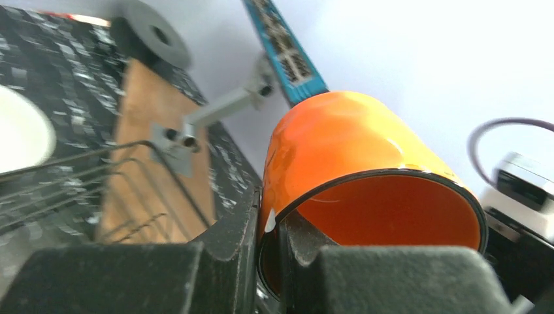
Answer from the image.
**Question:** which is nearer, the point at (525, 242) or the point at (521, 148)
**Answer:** point at (525, 242)

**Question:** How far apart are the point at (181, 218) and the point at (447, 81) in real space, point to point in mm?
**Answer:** 733

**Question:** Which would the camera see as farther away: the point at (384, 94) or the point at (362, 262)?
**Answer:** point at (384, 94)

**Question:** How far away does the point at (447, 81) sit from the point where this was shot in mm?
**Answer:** 732

